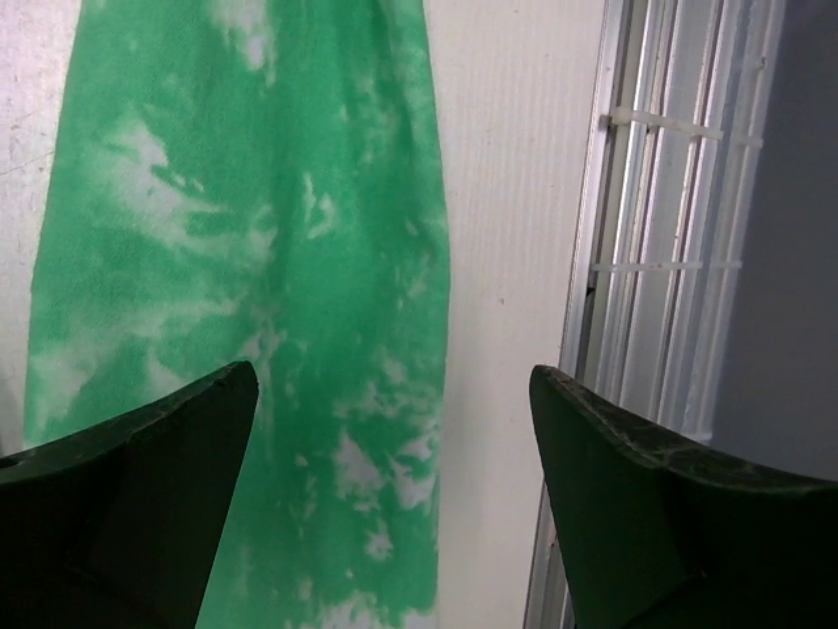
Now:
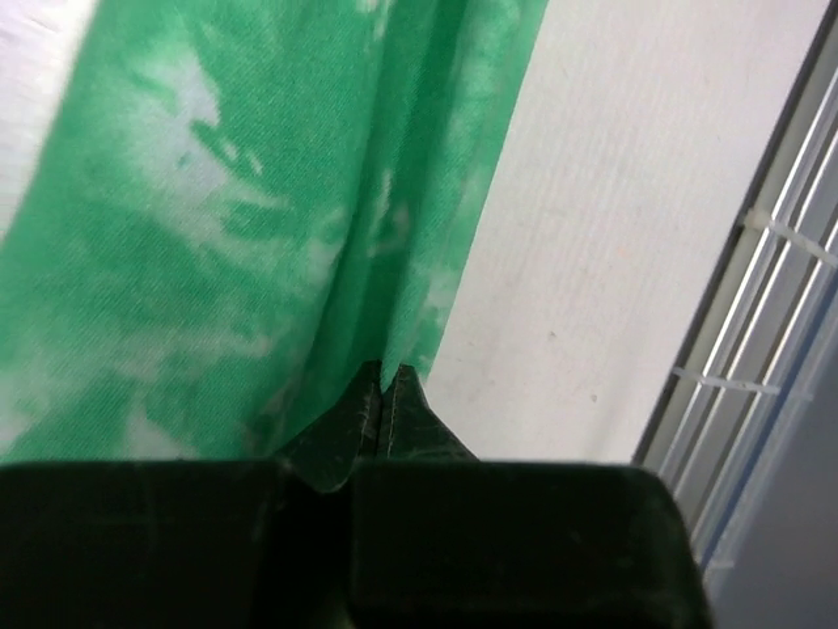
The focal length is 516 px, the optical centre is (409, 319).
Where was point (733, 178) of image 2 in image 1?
[580, 84]
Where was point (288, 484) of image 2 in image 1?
on the gripper
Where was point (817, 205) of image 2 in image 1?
[679, 88]
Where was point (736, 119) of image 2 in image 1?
[564, 34]
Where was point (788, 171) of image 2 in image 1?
[637, 65]
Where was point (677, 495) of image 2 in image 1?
[627, 377]
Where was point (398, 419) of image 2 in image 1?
on the gripper
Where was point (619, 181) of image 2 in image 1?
[467, 112]
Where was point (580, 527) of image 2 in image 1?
on the gripper
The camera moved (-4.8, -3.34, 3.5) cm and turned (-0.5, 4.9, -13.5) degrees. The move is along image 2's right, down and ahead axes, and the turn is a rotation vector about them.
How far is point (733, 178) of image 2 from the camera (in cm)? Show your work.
Match in image 1: (580, 84)
Lens distortion: small
Corrected for the turn = (580, 84) rotated by (0.5, -4.9, 13.5) degrees = (582, 126)
Disparity in x = 582 - 733 = -151 px
Pixels from centre = 582 - 409 = 173 px
Depth = (focal length · move right - pixels from centre · move ahead) / disparity = (516 · (-4.8) - 173 · 3.5) / (-151) = (-2476.8 - 605.5) / (-151) = -3082.3 / (-151) = 20.4 cm
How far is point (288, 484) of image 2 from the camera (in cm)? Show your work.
Match in image 1: it moves with the camera, so can't triangulate
Estimated depth ≈ 4.0 cm
